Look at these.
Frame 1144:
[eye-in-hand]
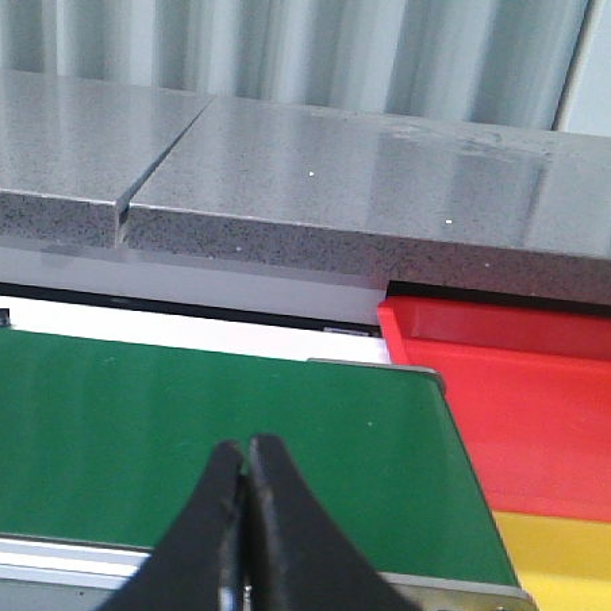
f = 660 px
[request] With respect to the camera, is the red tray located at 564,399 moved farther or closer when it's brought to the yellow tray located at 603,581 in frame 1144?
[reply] Closer
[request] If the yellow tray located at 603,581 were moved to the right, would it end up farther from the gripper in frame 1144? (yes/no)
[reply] Yes
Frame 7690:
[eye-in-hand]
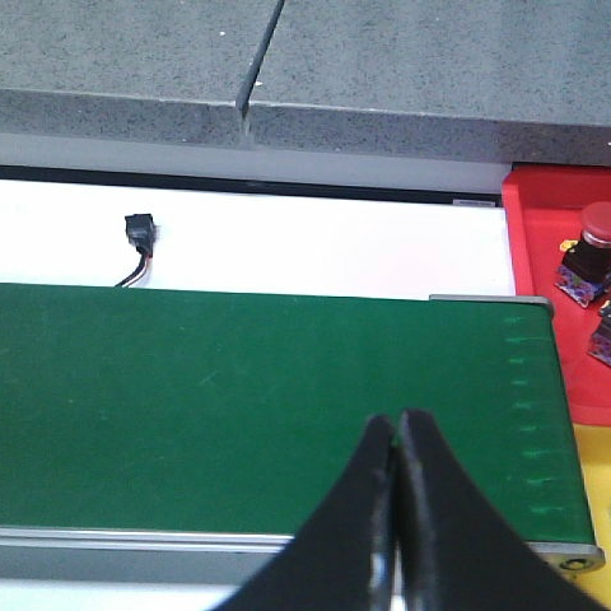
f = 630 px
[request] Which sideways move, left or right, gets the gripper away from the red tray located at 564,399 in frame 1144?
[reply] Left
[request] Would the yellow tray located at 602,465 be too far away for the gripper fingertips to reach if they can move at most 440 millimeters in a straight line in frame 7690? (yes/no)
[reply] No
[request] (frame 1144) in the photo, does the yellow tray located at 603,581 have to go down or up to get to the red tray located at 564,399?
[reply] Up
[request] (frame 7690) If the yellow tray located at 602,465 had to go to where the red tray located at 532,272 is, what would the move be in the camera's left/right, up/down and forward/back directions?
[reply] 19 millimeters left, 123 millimeters up, 111 millimeters forward
